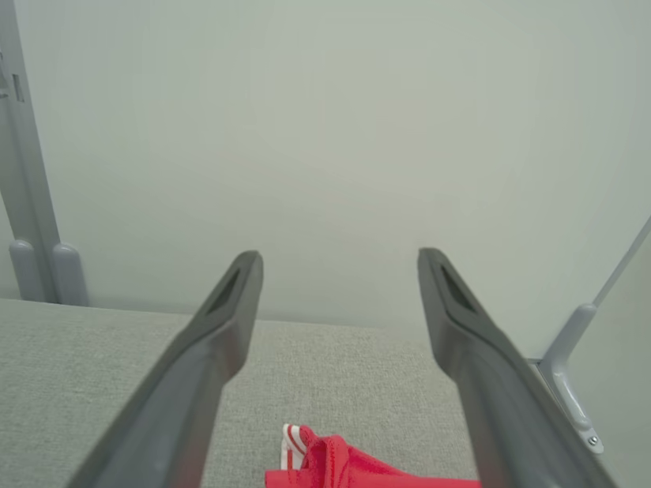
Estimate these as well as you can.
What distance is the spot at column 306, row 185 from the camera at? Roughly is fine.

0.60 m

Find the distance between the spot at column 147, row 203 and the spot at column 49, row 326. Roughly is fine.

0.29 m

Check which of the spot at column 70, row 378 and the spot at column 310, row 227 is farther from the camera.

the spot at column 310, row 227

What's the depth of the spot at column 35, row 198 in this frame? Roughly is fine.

0.59 m

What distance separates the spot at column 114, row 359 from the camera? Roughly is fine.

0.33 m

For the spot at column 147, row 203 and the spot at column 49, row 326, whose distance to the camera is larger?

the spot at column 147, row 203

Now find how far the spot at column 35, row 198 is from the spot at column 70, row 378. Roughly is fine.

0.41 m

